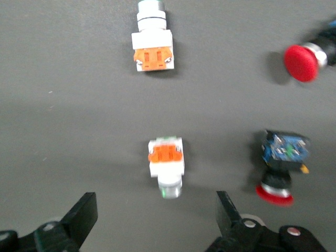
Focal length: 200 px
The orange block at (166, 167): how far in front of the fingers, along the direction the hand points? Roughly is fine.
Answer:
5 centimeters
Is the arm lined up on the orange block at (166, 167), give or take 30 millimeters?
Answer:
Yes
